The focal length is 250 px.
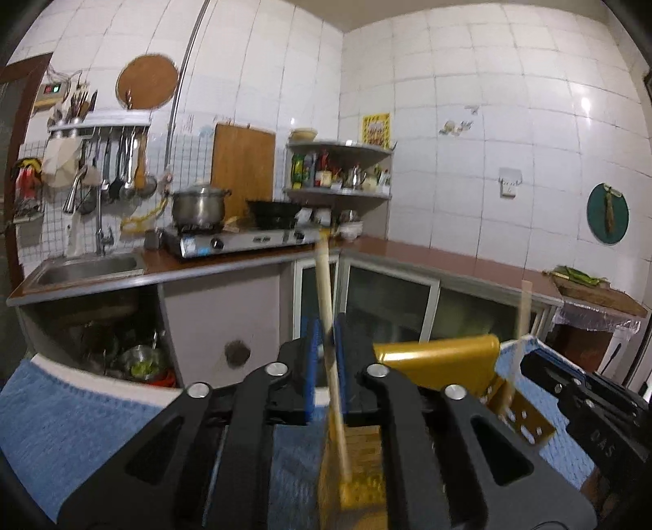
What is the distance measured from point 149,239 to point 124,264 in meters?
0.339

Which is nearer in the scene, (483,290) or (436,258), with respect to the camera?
(483,290)

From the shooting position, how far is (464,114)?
48.51 inches

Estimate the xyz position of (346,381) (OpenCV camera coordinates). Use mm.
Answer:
(7, 40, 76)

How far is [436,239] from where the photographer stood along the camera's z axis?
59.90 inches

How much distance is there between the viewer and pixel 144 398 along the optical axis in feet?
0.731

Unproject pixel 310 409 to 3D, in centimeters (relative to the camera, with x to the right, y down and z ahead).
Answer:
(-0.5, 4.4, 6.6)

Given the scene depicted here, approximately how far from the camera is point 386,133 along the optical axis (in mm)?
1645

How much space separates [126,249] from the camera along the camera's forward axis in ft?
3.158

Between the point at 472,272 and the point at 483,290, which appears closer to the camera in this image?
the point at 483,290

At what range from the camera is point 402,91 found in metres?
1.485

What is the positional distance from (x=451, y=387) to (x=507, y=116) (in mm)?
1702

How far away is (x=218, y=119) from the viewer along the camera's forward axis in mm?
1205

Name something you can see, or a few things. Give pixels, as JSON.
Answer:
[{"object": "tilted chopstick", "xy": [327, 284]}]

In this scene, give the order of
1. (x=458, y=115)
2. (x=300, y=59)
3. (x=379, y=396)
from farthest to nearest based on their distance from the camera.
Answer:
(x=300, y=59)
(x=458, y=115)
(x=379, y=396)

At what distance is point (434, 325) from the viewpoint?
1.035 m

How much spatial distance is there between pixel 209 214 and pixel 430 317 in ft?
3.407

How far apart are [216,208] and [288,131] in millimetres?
946
